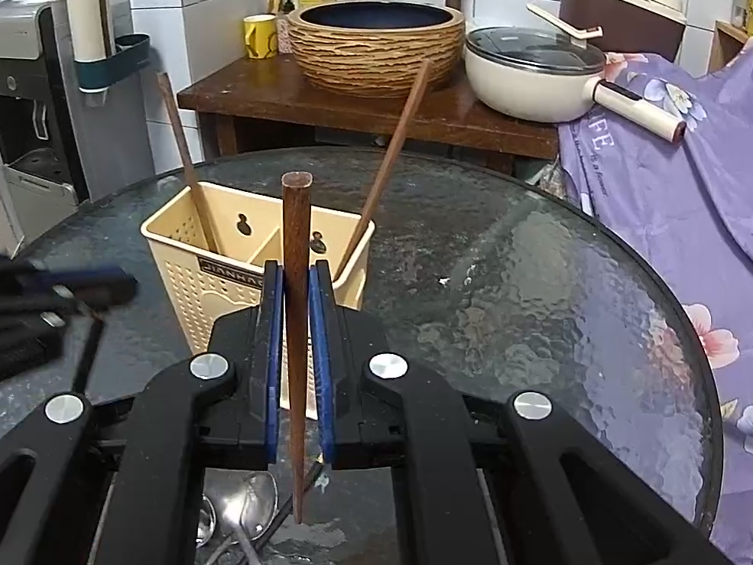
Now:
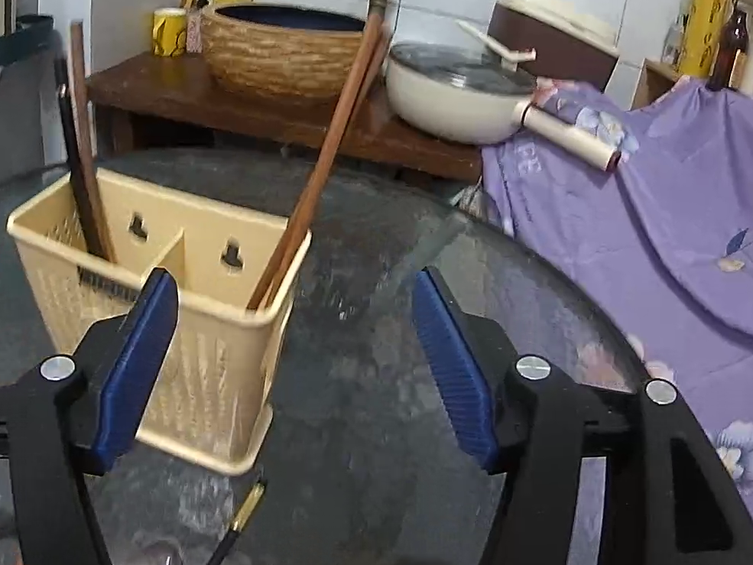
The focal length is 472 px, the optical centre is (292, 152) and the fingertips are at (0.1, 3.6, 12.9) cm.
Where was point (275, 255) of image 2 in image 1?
[350, 243]
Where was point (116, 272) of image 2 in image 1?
[227, 261]
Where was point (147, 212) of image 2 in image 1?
[248, 211]
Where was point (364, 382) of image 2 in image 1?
[442, 349]
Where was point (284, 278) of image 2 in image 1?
[348, 263]
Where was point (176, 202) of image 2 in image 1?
[272, 202]
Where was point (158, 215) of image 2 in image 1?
[258, 213]
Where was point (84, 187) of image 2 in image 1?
[198, 194]
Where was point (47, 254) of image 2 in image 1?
[174, 252]
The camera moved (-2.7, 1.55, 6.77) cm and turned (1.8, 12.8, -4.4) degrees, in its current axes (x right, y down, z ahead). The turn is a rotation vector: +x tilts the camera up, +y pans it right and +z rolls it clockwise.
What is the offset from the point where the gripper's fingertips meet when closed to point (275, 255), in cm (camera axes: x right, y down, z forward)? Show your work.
In image 1: (350, 243)
Lens distortion: small
With the camera's turn undone = (350, 243) rotated by (-1.8, -12.8, 4.4) degrees = (236, 259)
Disparity in x = 236 - 275 = -39 px
Pixels from centre = 236 - 292 = -56 px
Depth = (focal length · move right - pixels from centre · move ahead) / disparity = (472 · (-2.7) - (-56) · 6.77) / (-39) = (-1274.4 - (-379.12)) / (-39) = -895.28 / (-39) = 23.0 cm
Right of the camera = (x - centre x) · depth / focal length = (275 - 292) · 23.0 / 472 = -0.8 cm
Down from the camera = (y - centre y) · depth / focal length = (255 - 152) · 23.0 / 472 = 5.0 cm
From the fingertips = (right, down, depth) - fingertips = (-0.8, 5.0, 23.0) - (0.1, 3.6, 12.9) = (-0.9, 1.4, 10.1) cm
Is that point where the fingertips would close? no
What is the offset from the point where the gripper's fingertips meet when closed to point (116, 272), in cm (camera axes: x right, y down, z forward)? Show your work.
In image 1: (227, 261)
Lens distortion: too large to triangulate
Depth ≈ 18.9 cm
Right of the camera ≈ -7.6 cm
Down from the camera ≈ 5.2 cm
From the fingertips = (right, down, depth) - fingertips = (-7.6, 5.2, 18.9) - (0.1, 3.6, 12.9) = (-7.7, 1.6, 6.0) cm
Is that point where the fingertips would close? no
